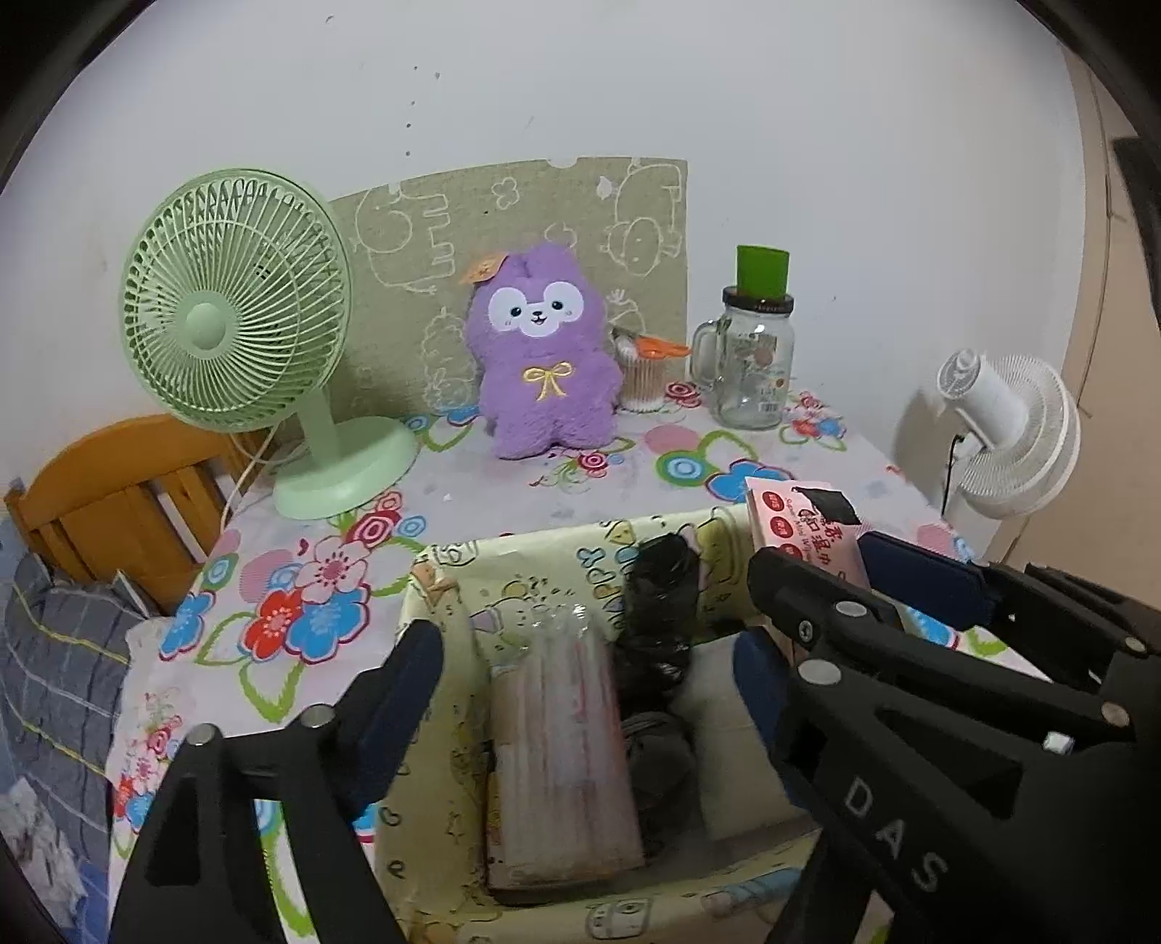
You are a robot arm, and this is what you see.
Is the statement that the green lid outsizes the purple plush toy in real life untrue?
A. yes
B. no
A
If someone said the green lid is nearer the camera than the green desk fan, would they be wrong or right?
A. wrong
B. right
A
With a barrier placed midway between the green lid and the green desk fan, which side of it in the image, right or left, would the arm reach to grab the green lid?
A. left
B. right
B
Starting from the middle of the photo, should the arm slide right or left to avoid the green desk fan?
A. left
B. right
B
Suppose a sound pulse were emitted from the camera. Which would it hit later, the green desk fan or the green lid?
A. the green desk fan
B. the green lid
B
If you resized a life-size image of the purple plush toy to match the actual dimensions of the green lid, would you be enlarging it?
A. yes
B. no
B
